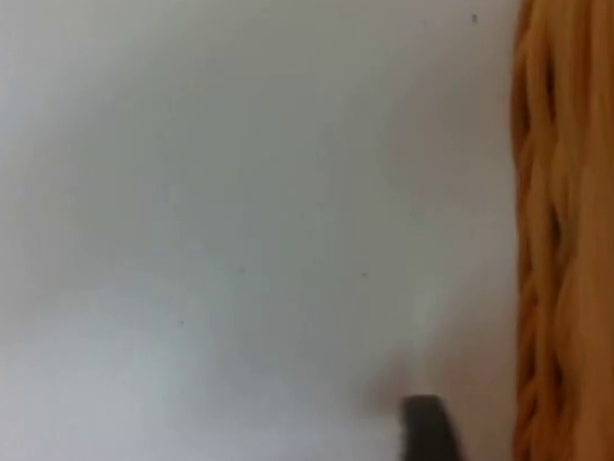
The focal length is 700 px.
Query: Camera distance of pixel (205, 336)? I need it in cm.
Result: 12.7 centimetres
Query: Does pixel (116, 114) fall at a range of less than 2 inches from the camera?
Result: no
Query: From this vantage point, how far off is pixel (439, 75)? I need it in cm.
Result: 12.9 centimetres
